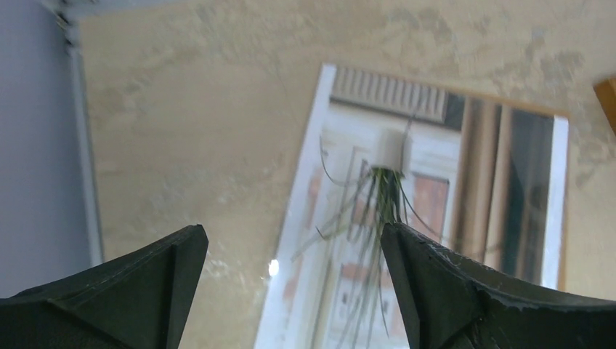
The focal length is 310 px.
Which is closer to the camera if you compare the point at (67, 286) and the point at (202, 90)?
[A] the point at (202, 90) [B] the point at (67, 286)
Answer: B
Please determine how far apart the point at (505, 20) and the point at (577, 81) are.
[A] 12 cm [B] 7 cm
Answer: A
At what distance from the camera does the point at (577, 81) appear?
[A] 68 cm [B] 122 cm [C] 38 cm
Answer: C
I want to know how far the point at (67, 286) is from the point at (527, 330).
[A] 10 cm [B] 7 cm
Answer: A
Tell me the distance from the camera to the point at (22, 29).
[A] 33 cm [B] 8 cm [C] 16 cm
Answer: A
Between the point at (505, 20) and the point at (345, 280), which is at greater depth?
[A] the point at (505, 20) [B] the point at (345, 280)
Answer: A
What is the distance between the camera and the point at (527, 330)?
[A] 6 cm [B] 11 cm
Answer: A
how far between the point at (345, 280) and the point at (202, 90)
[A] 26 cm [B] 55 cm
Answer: A
